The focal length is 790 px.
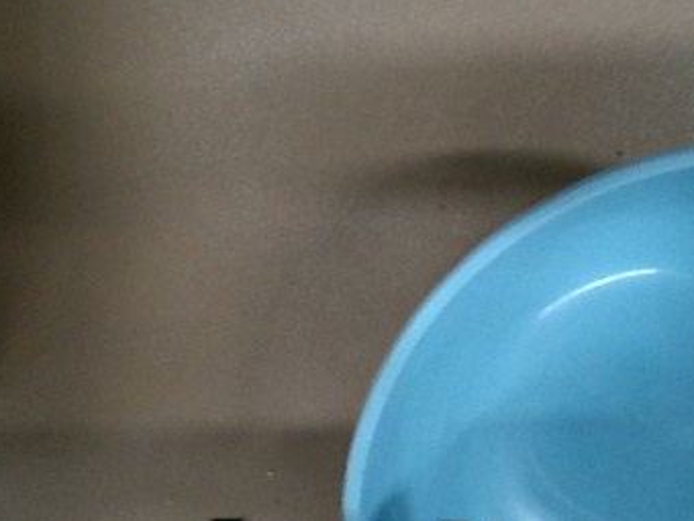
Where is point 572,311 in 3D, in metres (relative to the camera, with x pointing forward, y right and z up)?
(0.174, 0.050, -0.011)

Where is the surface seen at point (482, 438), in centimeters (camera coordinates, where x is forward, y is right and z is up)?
(17.6, 3.1, -4.0)

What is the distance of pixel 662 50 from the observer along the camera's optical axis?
0.561ft

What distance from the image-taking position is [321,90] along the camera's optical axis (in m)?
0.179

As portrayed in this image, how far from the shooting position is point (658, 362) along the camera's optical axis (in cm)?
17.5

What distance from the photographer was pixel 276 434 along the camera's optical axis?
0.642 feet

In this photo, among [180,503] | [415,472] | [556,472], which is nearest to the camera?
[415,472]

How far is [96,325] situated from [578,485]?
0.398 ft

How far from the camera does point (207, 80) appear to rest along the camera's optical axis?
0.592ft

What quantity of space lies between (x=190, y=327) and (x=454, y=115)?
8.0 cm

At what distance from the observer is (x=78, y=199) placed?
0.188 meters

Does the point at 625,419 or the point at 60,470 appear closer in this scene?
the point at 625,419

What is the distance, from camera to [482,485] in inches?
7.03

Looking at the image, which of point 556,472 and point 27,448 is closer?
point 556,472

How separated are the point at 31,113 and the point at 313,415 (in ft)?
0.315

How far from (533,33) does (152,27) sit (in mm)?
84

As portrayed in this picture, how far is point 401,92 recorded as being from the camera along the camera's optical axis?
0.177 m

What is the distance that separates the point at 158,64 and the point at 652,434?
0.460ft

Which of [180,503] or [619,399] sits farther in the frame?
[180,503]

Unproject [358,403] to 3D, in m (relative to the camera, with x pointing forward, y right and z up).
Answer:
(0.192, 0.003, -0.035)

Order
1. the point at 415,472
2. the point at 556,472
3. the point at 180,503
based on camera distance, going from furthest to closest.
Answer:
1. the point at 180,503
2. the point at 556,472
3. the point at 415,472

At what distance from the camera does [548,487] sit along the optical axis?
182mm

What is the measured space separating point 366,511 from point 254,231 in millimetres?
72
